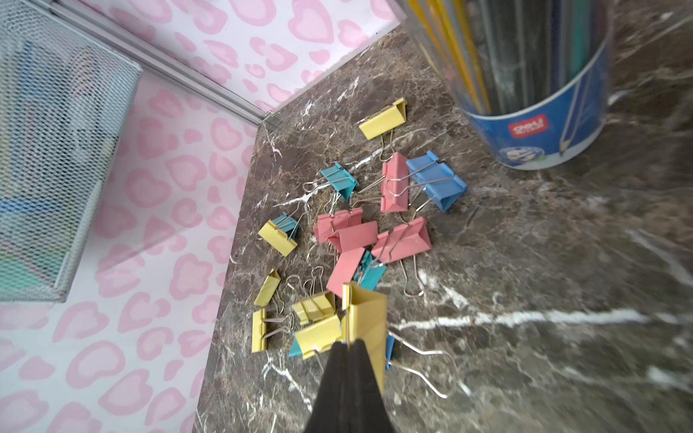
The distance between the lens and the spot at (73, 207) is 34 cm.
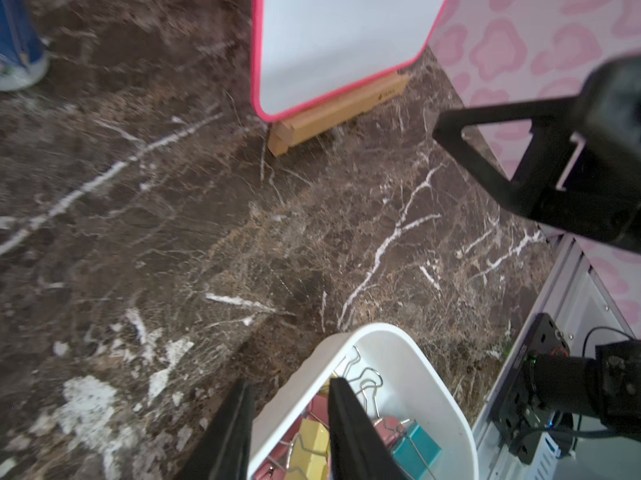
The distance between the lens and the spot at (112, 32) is 23 cm.
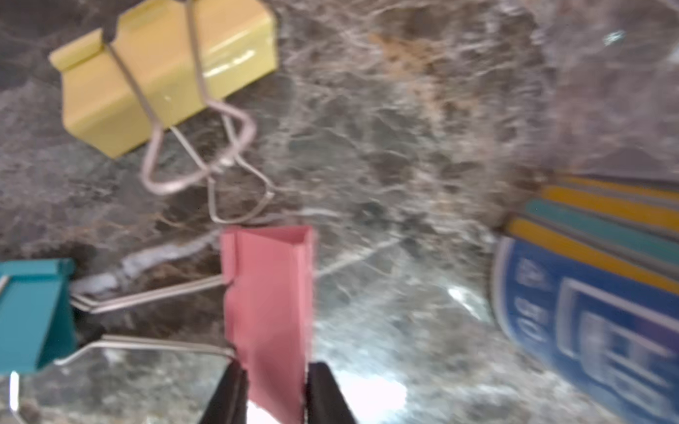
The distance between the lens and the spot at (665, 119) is 13 cm.
